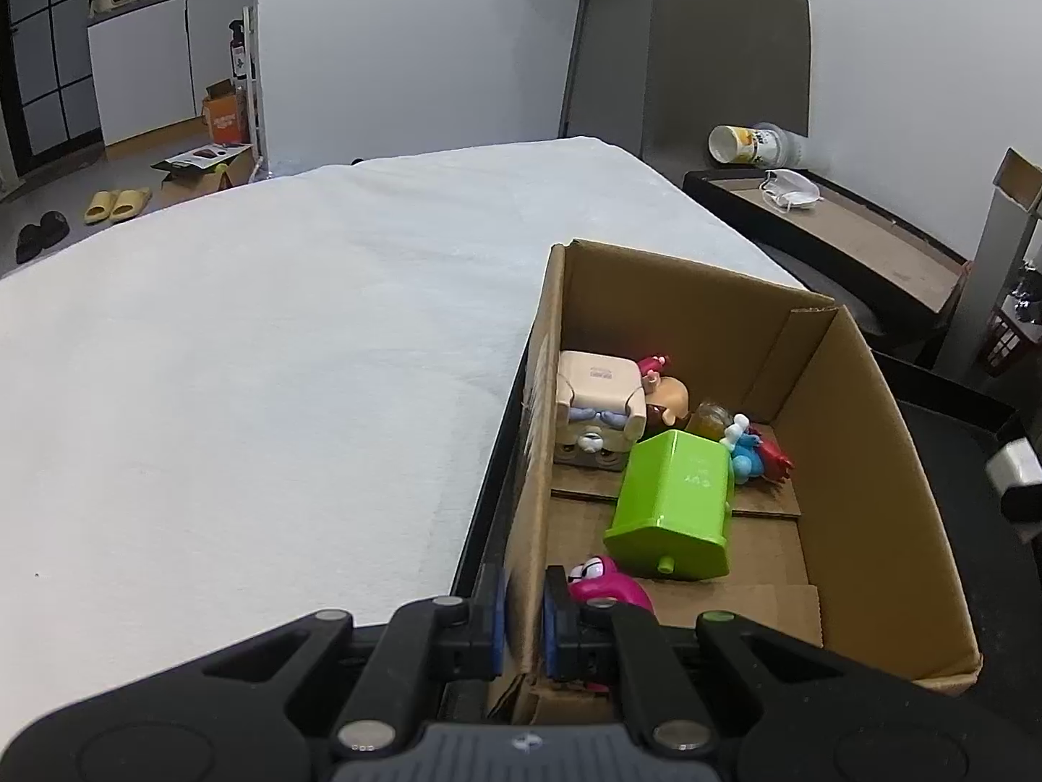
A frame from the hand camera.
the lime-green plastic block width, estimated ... 4.8 cm
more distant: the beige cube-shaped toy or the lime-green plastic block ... the beige cube-shaped toy
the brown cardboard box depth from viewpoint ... 19.3 cm
